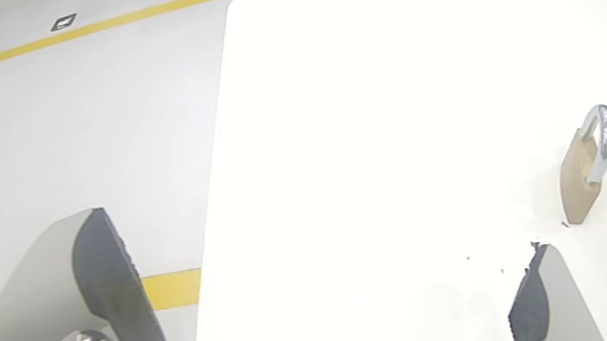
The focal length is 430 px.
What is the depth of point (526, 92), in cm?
30.7
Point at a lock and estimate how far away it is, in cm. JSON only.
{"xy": [585, 174], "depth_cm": 22.7}
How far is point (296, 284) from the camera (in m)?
0.264
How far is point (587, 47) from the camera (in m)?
0.318
